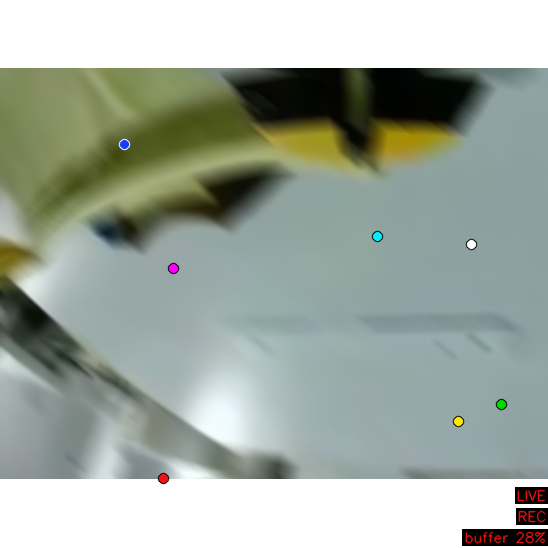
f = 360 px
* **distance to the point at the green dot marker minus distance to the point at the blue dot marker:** 4.6 inches
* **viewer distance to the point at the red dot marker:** 141.0 inches
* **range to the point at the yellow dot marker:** 15.8 inches
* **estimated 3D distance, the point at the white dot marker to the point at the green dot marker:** 10.3 inches
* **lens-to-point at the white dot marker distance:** 7.9 inches
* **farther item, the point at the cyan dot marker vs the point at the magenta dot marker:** the point at the magenta dot marker
